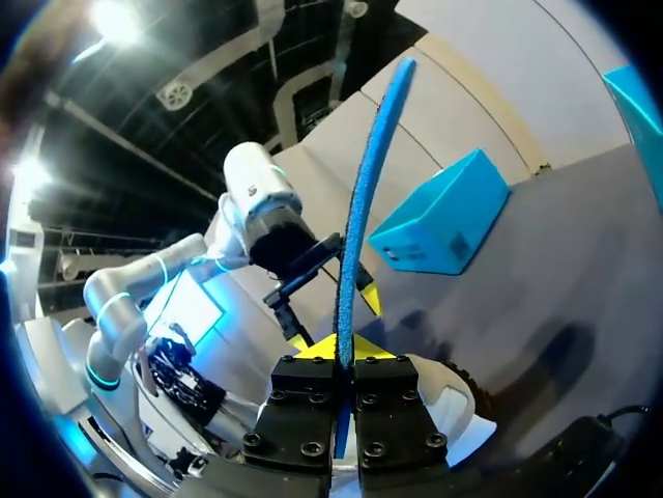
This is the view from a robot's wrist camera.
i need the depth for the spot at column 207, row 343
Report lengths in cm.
The camera is 164.6 cm from the spot at column 207, row 343.
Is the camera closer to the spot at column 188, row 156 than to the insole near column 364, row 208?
No.
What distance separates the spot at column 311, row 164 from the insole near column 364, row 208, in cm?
I get 200.9 cm.
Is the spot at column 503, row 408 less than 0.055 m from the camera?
No.
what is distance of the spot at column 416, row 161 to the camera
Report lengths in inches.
About 71.7 in from the camera.
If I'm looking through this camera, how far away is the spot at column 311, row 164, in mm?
Around 1884 mm.
